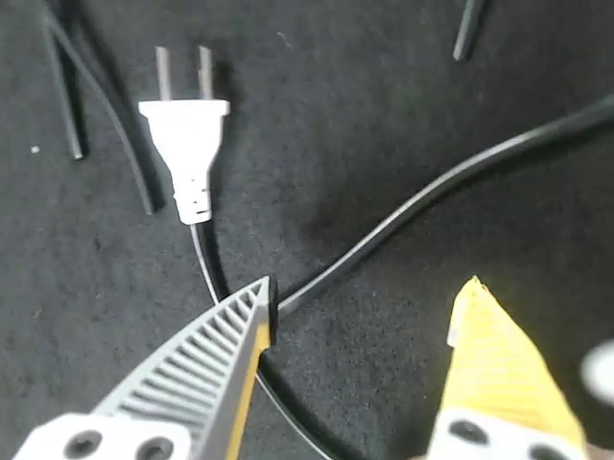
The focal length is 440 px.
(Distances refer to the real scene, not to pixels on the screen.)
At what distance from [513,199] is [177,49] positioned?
0.370 ft

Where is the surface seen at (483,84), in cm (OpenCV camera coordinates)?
(5.3, -4.0, 12.5)

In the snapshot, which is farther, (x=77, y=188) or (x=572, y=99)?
(x=77, y=188)

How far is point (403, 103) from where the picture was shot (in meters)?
0.130

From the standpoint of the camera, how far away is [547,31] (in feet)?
0.395

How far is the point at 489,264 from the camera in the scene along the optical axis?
134mm

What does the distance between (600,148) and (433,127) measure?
0.046m

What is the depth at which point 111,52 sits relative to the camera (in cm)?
14.2

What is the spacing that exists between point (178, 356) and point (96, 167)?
85 millimetres

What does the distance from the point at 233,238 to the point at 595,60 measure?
11.8cm

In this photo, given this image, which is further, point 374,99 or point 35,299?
point 35,299

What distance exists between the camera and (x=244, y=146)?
0.140m

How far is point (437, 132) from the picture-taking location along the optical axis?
13.0 cm

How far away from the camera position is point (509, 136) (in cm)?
12.7

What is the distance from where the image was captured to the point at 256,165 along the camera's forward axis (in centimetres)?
14.0

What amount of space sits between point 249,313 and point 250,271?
1.54 inches

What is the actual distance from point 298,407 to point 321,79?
11.1 cm

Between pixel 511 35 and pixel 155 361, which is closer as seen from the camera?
pixel 155 361

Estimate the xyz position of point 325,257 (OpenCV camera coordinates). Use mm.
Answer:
(9, 11, 142)

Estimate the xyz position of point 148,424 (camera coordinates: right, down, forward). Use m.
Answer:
(-0.025, 0.034, 0.074)

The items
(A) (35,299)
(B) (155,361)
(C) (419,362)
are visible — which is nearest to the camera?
(B) (155,361)

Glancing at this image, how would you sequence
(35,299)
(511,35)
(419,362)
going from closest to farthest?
(511,35) → (419,362) → (35,299)

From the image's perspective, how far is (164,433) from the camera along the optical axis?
7.2cm
